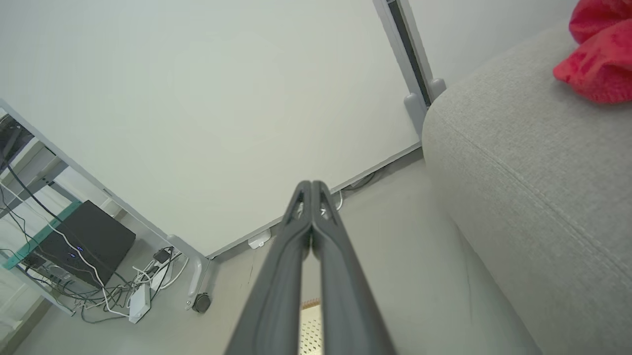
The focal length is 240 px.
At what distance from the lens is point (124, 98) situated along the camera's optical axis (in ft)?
2.094

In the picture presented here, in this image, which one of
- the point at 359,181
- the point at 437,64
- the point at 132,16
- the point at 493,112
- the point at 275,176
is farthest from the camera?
the point at 359,181

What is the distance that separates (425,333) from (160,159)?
827mm

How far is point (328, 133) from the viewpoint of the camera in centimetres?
73.3

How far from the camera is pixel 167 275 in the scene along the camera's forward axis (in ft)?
3.925

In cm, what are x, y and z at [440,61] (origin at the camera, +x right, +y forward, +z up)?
(34.6, 64.8, 31.1)

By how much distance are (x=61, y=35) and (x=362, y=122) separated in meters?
0.798

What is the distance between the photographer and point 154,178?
0.772 m

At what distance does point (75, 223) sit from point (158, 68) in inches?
65.36

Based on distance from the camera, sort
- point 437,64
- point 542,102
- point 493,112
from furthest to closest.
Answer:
point 437,64 > point 493,112 > point 542,102

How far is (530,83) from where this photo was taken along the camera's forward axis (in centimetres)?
27.8

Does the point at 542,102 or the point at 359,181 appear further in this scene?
the point at 359,181

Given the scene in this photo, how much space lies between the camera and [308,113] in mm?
696

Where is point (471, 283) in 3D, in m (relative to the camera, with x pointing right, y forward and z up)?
(0.321, 0.481, -0.220)

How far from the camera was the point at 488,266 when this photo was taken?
351 millimetres

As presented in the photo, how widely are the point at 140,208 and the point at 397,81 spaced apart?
93.0cm

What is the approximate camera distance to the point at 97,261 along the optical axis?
154.0cm

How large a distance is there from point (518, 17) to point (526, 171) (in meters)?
0.639

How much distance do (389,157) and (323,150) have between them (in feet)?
0.724

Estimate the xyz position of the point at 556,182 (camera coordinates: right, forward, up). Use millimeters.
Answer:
(208, 197, -6)

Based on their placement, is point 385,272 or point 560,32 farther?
point 385,272

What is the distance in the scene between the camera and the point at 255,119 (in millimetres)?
693

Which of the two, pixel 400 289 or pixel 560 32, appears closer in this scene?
pixel 560 32
